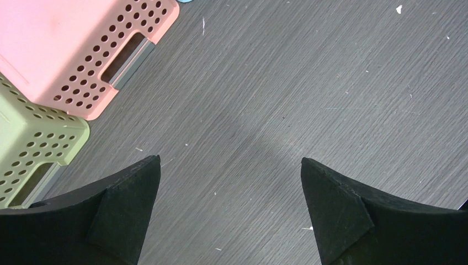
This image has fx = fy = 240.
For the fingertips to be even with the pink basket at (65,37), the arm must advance 160 millimeters.
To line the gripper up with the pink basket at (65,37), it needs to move 178 millimeters left.
